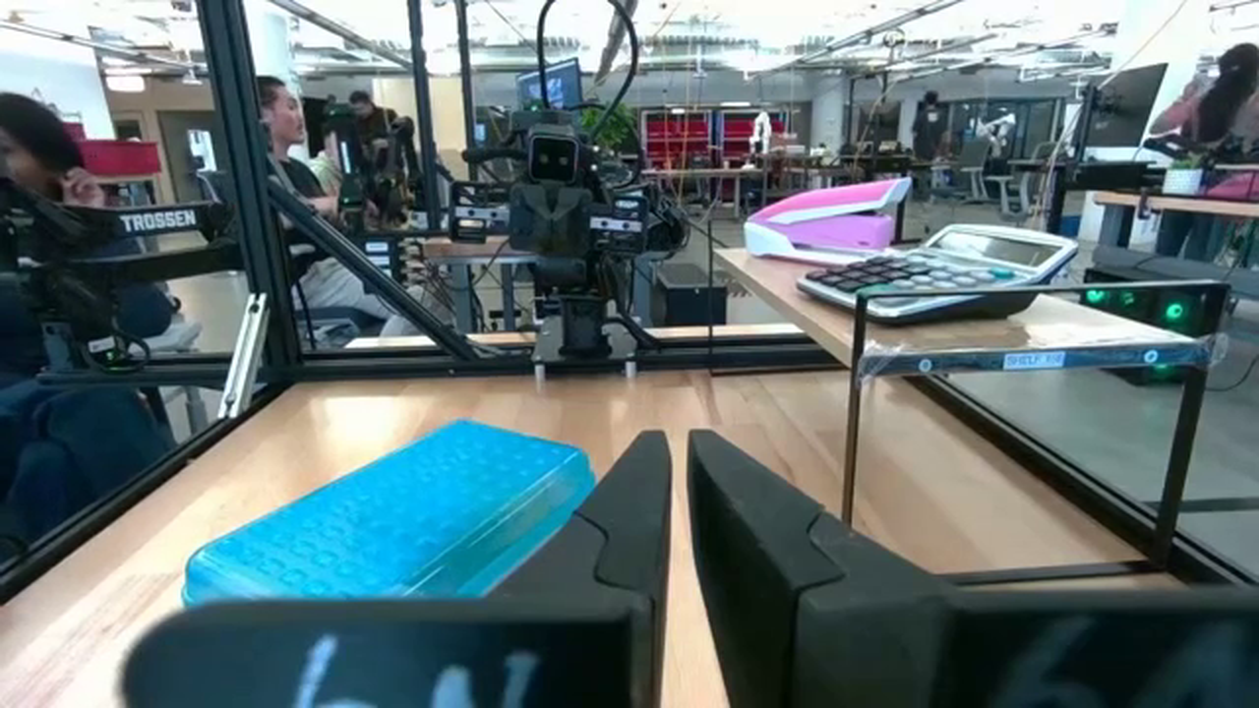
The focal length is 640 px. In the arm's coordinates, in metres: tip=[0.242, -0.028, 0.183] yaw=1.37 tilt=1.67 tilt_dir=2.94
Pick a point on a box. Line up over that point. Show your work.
Box: at (396, 516)
Where the gripper would land: below the picture
Gap right in the picture ≈ -0.143 m
Gap up in the picture ≈ 0.222 m
Picture right, in the arm's axes = (cos(yaw), sin(yaw)) = (cos(1.37), sin(1.37)) = (0.199, 0.980)
Picture up, in the arm's axes = (-sin(yaw), cos(yaw)) = (-0.980, 0.199)
Move = gap right * picture right + gap up * picture up = -0.143 * (0.199, 0.980) + 0.222 * (-0.980, 0.199) = (-0.246, -0.096) m
Target = tip + move = (0.242, -0.028) + (-0.246, -0.096) = (-0.004, -0.124) m
Length of the move = sqrt((-0.246)^2 + (-0.096)^2) = 0.264 m
Lined up before the move (within 0.02 m)? 0.264 >= 0.02, so no
